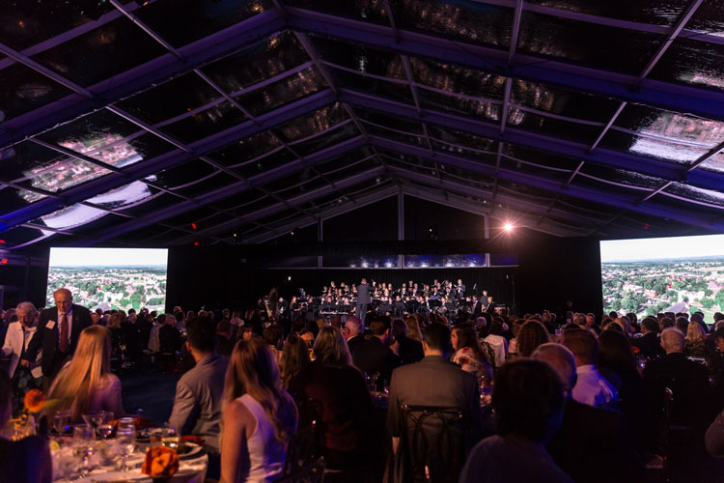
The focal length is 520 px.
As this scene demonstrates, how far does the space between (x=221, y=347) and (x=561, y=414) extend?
4.83 m

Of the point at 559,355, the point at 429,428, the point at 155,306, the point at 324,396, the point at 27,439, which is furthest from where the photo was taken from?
the point at 155,306

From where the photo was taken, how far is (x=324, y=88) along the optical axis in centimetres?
1064

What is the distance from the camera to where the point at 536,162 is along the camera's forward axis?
1123 cm

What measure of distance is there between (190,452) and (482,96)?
298 inches

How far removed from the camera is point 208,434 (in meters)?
3.13

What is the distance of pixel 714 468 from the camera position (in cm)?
540

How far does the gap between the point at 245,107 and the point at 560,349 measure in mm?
8814

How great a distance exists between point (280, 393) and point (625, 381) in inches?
91.8

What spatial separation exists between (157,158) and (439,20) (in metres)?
7.04

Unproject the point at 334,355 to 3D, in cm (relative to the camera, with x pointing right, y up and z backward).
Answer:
(-20, -85, -385)

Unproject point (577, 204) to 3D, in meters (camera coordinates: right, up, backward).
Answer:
(5.81, 1.00, -13.93)

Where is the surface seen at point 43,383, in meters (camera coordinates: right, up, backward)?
(-3.75, -1.67, -6.09)

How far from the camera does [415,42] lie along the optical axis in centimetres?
744

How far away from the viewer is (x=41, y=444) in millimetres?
1757

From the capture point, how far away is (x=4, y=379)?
1834 millimetres

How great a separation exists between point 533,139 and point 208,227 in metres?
12.2

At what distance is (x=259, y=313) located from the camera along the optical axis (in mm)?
12516

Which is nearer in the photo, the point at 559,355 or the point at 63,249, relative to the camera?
the point at 559,355

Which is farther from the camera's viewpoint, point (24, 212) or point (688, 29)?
point (24, 212)

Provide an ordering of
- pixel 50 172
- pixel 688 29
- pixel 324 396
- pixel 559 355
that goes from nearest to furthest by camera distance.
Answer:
pixel 559 355 → pixel 324 396 → pixel 688 29 → pixel 50 172

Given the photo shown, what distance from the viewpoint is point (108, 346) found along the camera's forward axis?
310 centimetres

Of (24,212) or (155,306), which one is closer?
(24,212)
